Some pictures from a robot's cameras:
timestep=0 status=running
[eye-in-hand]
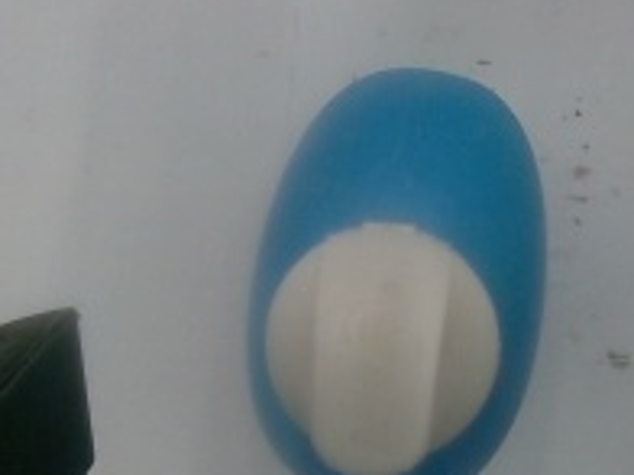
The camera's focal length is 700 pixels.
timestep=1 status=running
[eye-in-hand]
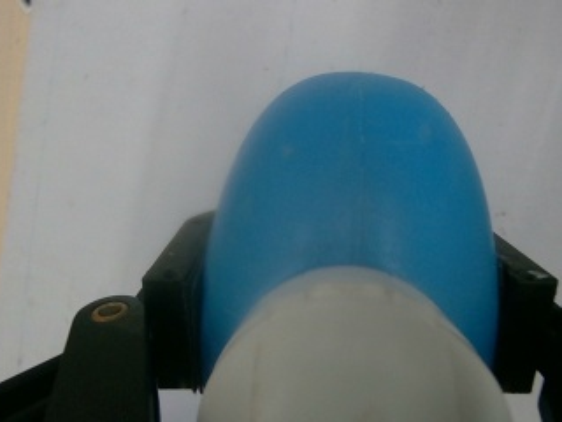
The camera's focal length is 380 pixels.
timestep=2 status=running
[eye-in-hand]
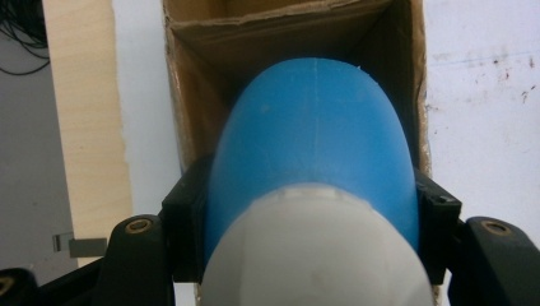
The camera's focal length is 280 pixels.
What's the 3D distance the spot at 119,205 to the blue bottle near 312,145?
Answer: 30 centimeters
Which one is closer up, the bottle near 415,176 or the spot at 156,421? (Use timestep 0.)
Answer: the bottle near 415,176
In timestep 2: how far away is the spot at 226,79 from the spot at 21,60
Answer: 119 centimeters
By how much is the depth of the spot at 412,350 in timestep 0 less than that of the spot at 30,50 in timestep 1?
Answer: 22 centimeters
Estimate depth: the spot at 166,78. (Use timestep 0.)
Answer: 30 centimeters
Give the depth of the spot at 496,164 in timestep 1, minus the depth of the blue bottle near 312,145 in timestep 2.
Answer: 20 centimeters
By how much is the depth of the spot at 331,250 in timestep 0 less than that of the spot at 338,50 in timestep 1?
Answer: 18 centimeters
